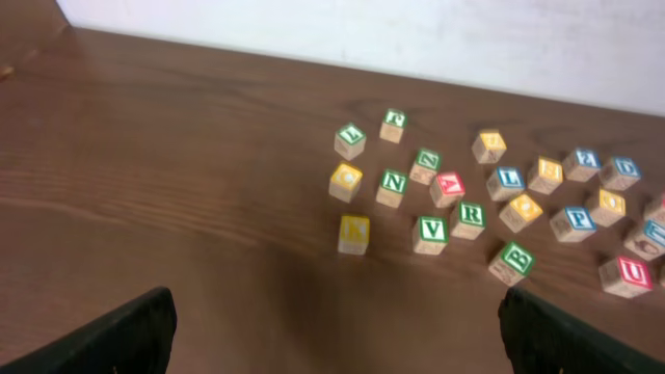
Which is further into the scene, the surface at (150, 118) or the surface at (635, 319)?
the surface at (150, 118)
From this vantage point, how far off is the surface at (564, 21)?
47.7 cm
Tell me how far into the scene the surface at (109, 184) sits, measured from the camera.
40.6 cm
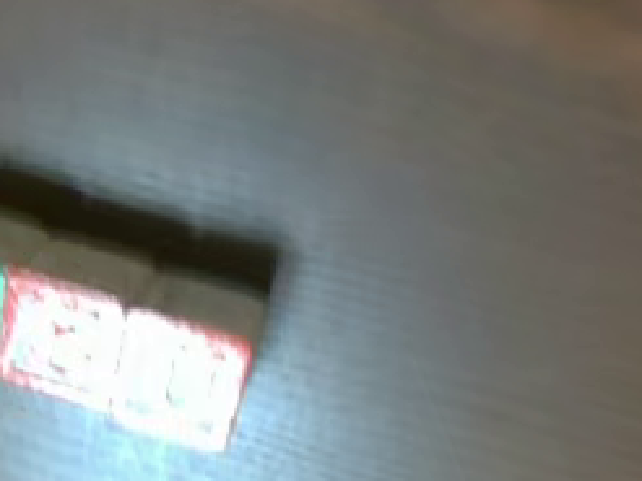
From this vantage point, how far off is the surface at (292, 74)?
20.8 cm
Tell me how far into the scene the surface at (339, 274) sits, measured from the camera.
22.2 cm
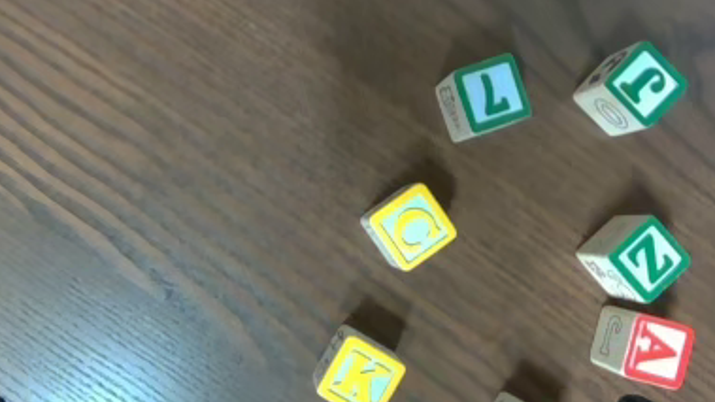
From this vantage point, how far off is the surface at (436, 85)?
30.8 cm
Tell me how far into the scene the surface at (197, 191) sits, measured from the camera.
29.0 cm
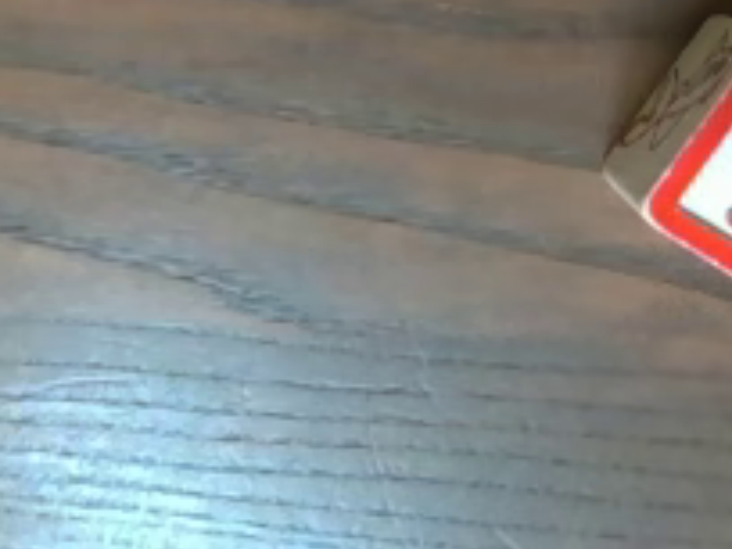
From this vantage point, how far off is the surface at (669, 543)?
20.8 cm
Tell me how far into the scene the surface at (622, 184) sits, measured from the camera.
17.5 cm
